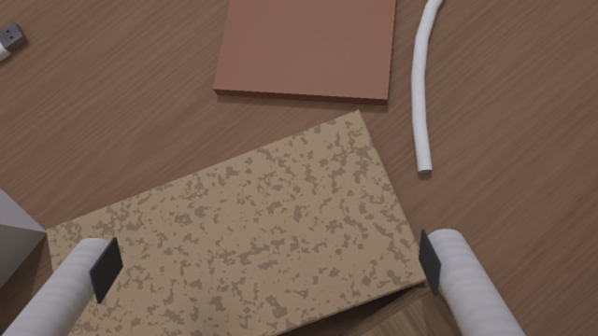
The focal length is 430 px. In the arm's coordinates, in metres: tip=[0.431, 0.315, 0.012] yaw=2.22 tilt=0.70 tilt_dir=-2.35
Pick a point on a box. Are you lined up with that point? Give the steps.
Box: at (252, 242)
Where the gripper would land if lowered straight down: (297, 259)
Error right in the picture ≈ -0.018 m
Error up in the picture ≈ 0.008 m
Picture right, in the arm's axes = (cos(yaw), sin(yaw)) = (cos(2.22), sin(2.22)) = (-0.605, 0.797)
Picture up, in the arm's axes = (-sin(yaw), cos(yaw)) = (-0.797, -0.605)
Move = error right × picture right + error up × picture up = -0.018 × (-0.605, 0.797) + 0.008 × (-0.797, -0.605) = (0.005, -0.019) m
Goal = tip + move = (0.431, 0.315) + (0.005, -0.019) = (0.436, 0.296) m
Length of the move = √(0.005² + (-0.019)²) = 0.01965 m
Lined up (within 0.02 m)? 0.01965 < 0.02, so yes
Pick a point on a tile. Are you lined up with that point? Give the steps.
Tile: at (307, 50)
Where the gripper would land if lowered straight down: (297, 259)
Error right in the picture ≈ 0.005 m
Error up in the picture ≈ 0.101 m
Picture right, in the arm's axes = (cos(yaw), sin(yaw)) = (cos(2.22), sin(2.22)) = (-0.605, 0.797)
Picture up, in the arm's axes = (-sin(yaw), cos(yaw)) = (-0.797, -0.605)
Move = error right × picture right + error up × picture up = 0.005 × (-0.605, 0.797) + 0.101 × (-0.797, -0.605) = (-0.084, -0.057) m
Goal = tip + move = (0.431, 0.315) + (-0.084, -0.057) = (0.347, 0.258) m
Length of the move = √((-0.084)² + (-0.057)²) = 0.102 m
Lined up (within 0.02 m)? 0.102 ≥ 0.02, so no
